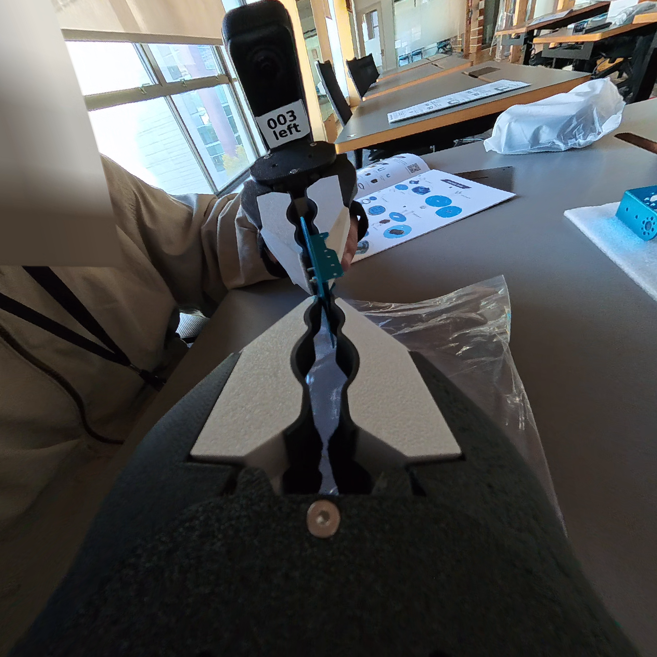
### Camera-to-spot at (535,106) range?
In camera coordinates, the spot at (535,106) has a depth of 46.1 cm.

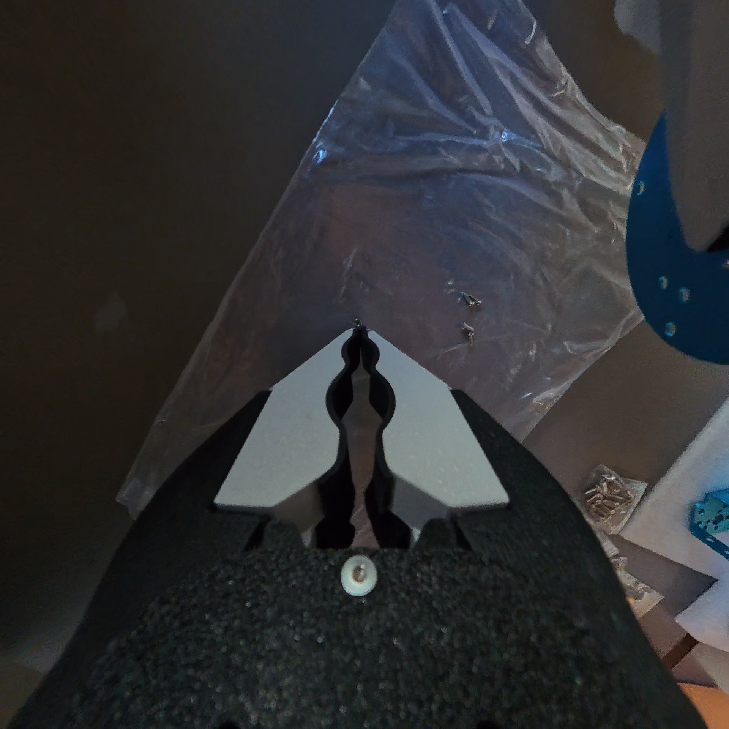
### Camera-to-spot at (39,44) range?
In camera coordinates, the spot at (39,44) has a depth of 11.2 cm.

